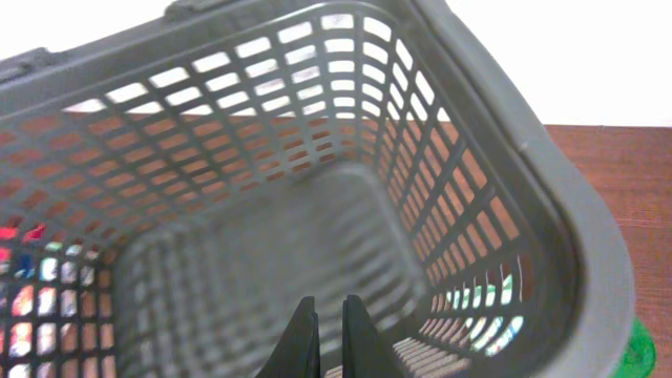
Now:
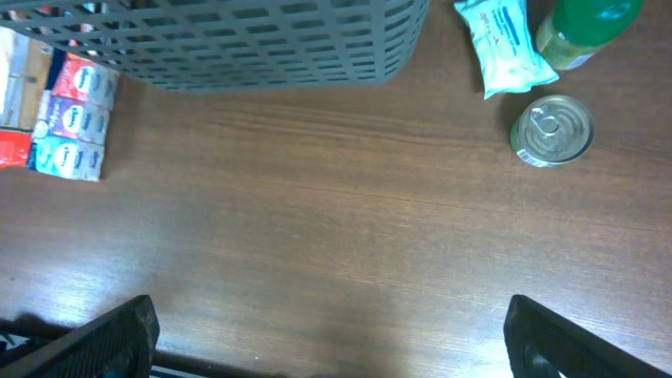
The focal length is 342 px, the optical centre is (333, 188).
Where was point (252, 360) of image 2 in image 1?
out of view
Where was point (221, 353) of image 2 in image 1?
out of view
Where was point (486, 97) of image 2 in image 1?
out of view
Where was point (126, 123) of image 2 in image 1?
out of view
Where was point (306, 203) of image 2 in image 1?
out of view
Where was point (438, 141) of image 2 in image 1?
out of view
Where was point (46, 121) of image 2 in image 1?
out of view
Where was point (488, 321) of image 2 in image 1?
out of view
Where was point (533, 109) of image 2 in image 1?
out of view
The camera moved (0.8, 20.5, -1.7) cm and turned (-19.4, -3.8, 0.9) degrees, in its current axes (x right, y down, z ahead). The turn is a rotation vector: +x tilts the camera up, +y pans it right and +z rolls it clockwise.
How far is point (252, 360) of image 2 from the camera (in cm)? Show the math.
In image 1: out of view, so can't triangulate
Depth ≈ 43.9 cm
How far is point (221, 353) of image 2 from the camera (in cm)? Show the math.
In image 1: out of view, so can't triangulate
Depth ≈ 44.7 cm
